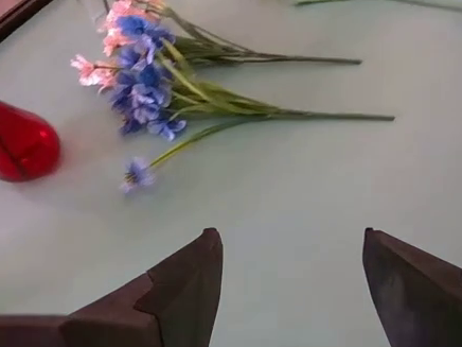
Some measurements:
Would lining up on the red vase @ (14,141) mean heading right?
Nope.

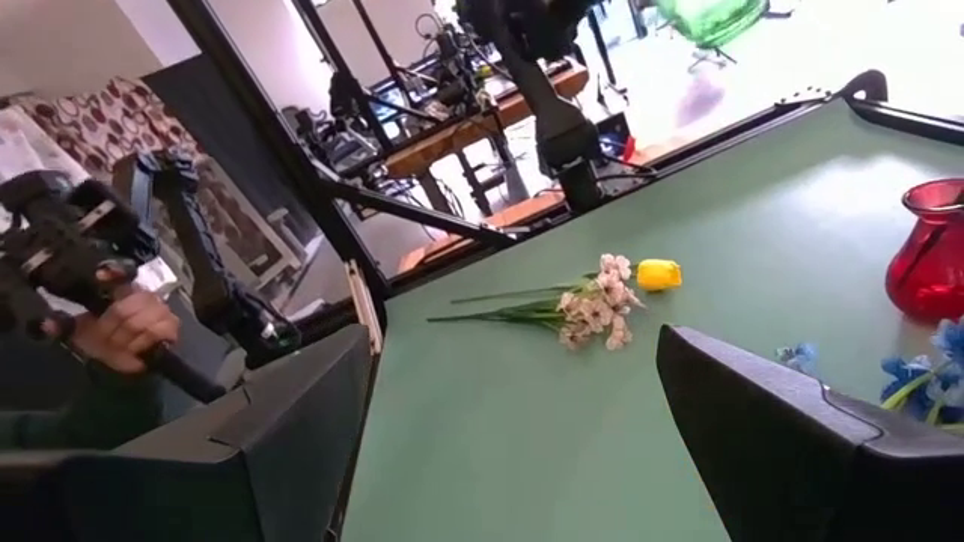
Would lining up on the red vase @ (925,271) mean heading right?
Yep.

